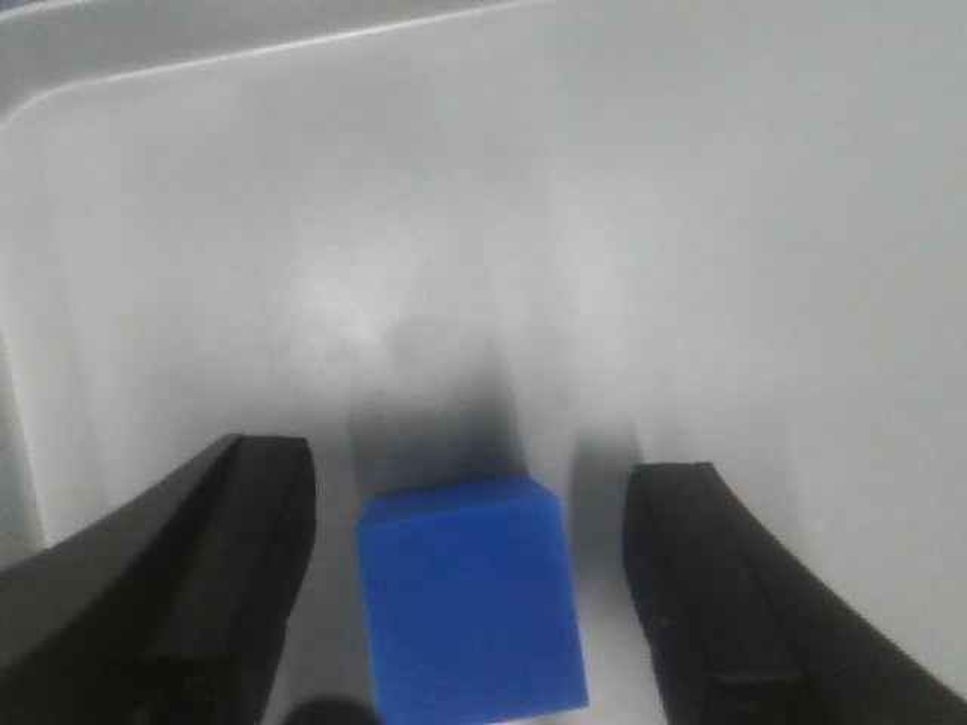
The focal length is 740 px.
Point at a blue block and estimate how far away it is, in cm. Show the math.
Position in the image: (472, 620)
Opposite edges: (368, 618), (571, 590)
Apparent size = √((571 − 368)² + (618 − 590)²) = 205 px
True size ≈ 3.4 cm
Depth = focal length × true size ÷ apparent size = 740 × 3.4 ÷ 205 = 12.3 cm
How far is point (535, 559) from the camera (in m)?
0.125
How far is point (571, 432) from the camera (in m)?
0.157
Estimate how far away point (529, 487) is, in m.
0.139
